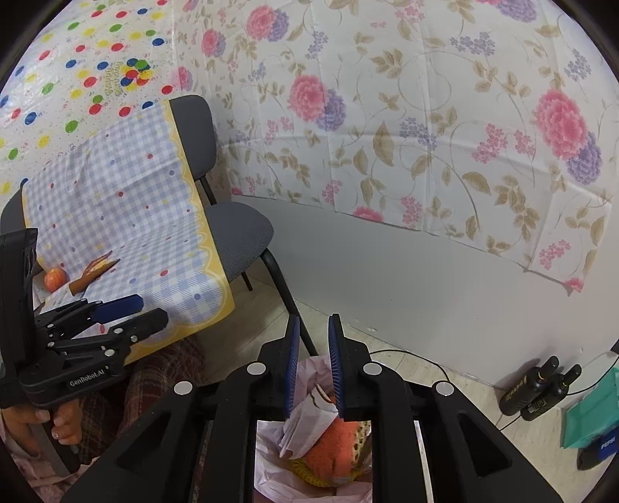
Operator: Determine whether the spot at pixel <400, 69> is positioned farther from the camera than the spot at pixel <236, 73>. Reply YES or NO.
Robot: NO
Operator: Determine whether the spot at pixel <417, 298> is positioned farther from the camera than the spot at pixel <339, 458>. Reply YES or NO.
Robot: YES
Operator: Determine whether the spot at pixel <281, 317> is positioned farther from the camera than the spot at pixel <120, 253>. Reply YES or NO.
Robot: YES
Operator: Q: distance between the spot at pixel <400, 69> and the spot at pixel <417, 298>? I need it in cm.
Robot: Roughly 50.9 centimeters
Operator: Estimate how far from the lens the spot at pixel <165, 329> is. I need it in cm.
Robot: Roughly 30.3 centimeters
